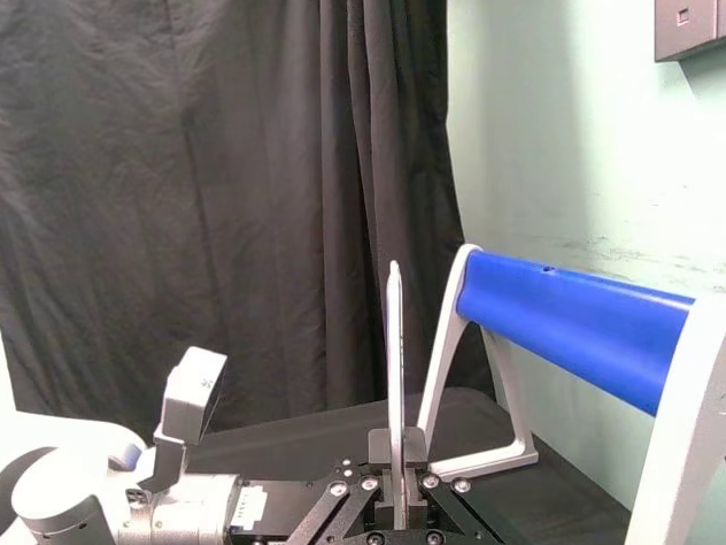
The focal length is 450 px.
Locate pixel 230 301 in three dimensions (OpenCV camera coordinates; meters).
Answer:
(-0.358, 0.079, 1.224)

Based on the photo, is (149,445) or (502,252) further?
(149,445)

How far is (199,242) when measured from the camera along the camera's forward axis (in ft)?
3.970

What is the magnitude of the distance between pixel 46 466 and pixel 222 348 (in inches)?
37.16

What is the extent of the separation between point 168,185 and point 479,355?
916 millimetres

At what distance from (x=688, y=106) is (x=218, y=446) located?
2.683 feet

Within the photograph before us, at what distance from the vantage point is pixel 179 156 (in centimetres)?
118.0

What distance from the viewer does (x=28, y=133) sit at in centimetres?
123.8

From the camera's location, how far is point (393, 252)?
0.889 meters

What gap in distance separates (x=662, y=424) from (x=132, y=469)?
0.365 m

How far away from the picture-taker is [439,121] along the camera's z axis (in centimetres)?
97.6

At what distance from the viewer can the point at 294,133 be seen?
1.109 meters

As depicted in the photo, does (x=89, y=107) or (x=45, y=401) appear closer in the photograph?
(x=89, y=107)

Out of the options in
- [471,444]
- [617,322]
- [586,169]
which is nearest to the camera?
[617,322]

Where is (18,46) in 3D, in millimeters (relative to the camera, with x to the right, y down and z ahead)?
(-905, -594, 1202)

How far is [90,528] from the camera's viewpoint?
311 mm

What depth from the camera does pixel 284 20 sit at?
3.562 ft

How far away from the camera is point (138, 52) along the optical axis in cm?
115.3

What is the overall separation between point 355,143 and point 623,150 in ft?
1.714

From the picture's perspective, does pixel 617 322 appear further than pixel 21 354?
No

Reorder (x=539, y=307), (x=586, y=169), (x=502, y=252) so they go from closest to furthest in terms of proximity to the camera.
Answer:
(x=539, y=307) → (x=586, y=169) → (x=502, y=252)

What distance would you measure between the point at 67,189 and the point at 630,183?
1355mm

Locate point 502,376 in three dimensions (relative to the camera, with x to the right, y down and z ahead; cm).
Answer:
(16.9, 12.6, 54.2)
